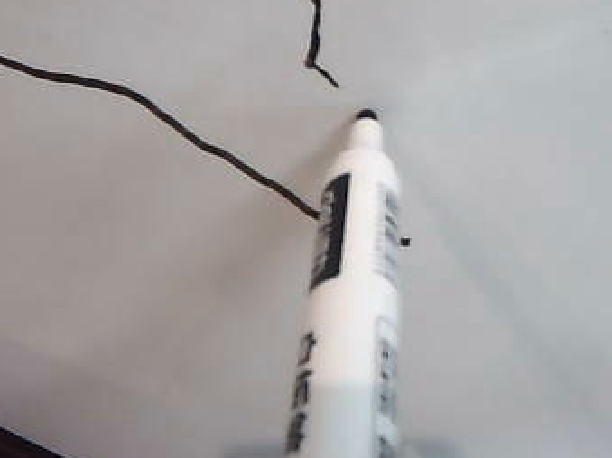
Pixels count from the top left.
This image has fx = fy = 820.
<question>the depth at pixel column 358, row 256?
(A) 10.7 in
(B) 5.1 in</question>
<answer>(B)</answer>
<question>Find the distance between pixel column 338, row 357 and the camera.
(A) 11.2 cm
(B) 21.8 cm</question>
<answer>(A)</answer>
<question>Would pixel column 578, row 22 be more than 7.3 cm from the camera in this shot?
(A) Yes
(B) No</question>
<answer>(A)</answer>
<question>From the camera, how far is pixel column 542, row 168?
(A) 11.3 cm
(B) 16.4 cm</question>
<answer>(B)</answer>
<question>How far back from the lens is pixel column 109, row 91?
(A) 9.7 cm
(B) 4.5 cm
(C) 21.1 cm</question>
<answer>(C)</answer>
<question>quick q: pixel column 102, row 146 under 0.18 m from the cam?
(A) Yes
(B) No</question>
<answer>(B)</answer>
